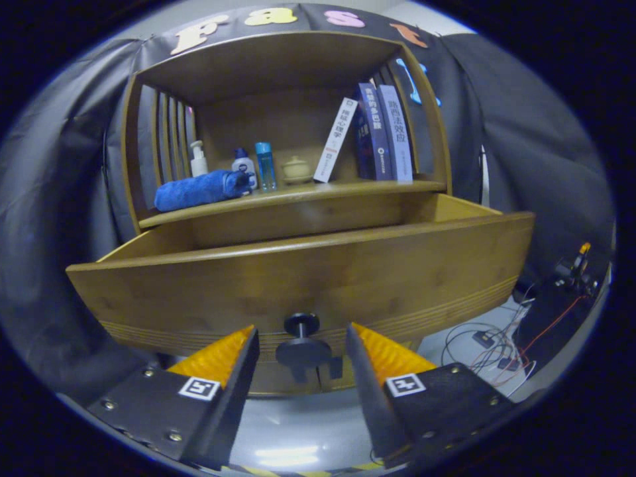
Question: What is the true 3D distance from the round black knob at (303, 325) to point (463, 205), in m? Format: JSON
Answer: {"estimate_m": 0.273}

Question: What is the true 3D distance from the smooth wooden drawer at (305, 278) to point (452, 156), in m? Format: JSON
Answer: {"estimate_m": 0.916}

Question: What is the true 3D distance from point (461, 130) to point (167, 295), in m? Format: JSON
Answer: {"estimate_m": 1.097}

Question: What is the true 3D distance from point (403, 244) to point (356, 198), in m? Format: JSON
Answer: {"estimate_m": 0.321}

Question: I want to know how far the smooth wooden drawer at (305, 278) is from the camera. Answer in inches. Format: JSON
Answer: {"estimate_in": 5.7}

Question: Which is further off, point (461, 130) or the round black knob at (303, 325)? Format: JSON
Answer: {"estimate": "point (461, 130)"}

